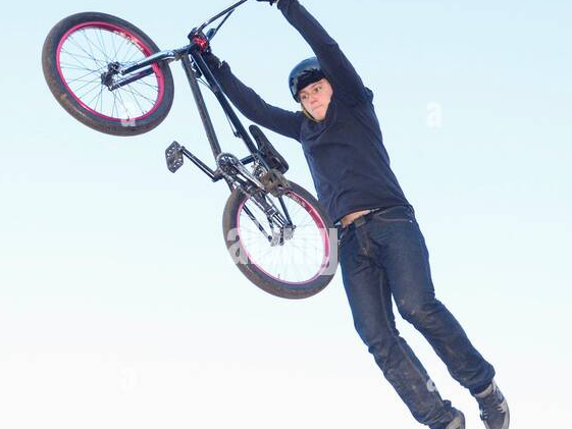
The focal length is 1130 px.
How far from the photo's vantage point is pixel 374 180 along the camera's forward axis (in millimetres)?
6414

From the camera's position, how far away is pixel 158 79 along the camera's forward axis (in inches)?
289

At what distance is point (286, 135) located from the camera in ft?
23.3

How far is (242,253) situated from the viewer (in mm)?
7062

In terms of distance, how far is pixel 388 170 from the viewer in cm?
655

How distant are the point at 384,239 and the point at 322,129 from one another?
2.65 feet

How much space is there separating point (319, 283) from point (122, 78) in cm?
178

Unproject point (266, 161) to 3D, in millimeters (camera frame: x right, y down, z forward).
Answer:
(-124, -338, 7269)

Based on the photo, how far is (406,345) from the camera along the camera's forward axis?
252 inches

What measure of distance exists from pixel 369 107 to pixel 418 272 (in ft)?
3.65

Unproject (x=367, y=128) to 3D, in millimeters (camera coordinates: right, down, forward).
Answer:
(473, -496, 6612)

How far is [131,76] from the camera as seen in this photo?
717 cm

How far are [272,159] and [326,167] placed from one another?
815 millimetres

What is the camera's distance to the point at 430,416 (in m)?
6.30

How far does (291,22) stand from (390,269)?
1.43 meters

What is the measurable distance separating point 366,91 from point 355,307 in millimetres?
1265

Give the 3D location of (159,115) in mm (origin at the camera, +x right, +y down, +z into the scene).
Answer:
(-800, -624, 7212)

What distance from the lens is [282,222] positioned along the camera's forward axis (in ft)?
23.8
